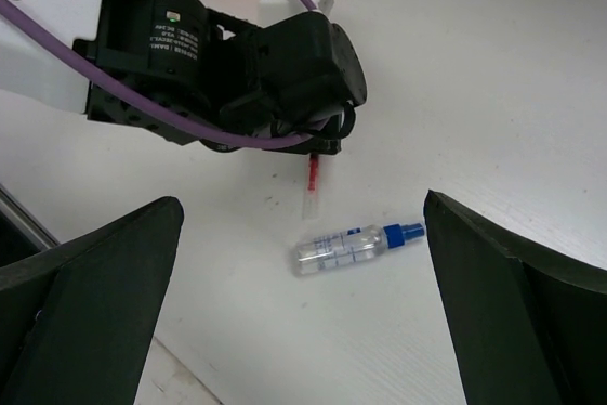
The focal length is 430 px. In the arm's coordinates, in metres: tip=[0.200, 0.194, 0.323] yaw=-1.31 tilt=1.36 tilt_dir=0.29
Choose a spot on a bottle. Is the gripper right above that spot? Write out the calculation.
Bottle: at (359, 245)
Going straight down, the gripper lands at: (357, 310)
Offset right in the picture ≈ 0.006 m
Offset up in the picture ≈ 0.055 m
Picture right, in the arm's axes = (cos(yaw), sin(yaw)) = (cos(-1.31), sin(-1.31)) = (0.258, -0.966)
Picture up, in the arm's axes = (-sin(yaw), cos(yaw)) = (0.966, 0.258)
Move = offset right × picture right + offset up × picture up = 0.006 × (0.258, -0.966) + 0.055 × (0.966, 0.258) = (0.055, 0.008) m
New position = tip + move = (0.200, 0.194) + (0.055, 0.008) = (0.255, 0.202) m
Distance to move = √(0.055² + 0.008²) = 0.056 m
Lined up (within 0.02 m)? 0.056 ≥ 0.02, so no
